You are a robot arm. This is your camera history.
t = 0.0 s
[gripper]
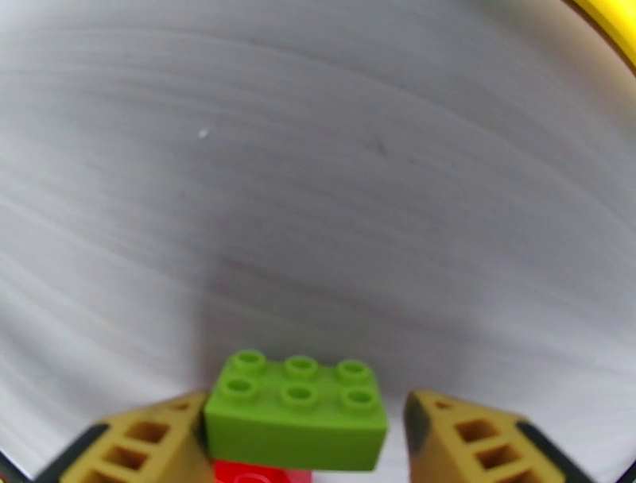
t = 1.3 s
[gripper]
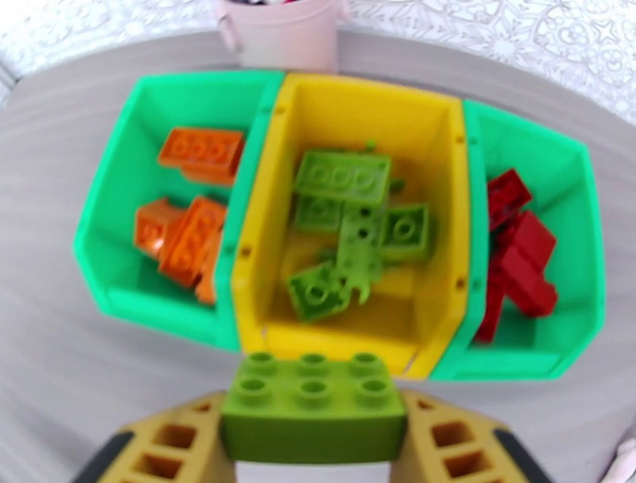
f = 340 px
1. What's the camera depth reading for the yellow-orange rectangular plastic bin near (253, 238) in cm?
16.9
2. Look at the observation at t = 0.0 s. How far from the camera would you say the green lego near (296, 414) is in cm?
7.2
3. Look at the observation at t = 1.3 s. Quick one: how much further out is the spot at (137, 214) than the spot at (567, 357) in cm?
5.4
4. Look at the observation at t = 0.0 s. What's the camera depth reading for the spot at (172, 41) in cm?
8.8
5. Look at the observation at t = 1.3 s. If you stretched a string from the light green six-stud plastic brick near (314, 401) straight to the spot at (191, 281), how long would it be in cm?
18.0
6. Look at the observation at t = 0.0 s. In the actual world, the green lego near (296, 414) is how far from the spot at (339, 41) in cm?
10.6
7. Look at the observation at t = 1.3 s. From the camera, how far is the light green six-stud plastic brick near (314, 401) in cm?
7.3
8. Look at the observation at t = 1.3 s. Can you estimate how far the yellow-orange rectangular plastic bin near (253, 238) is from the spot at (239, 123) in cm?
12.3
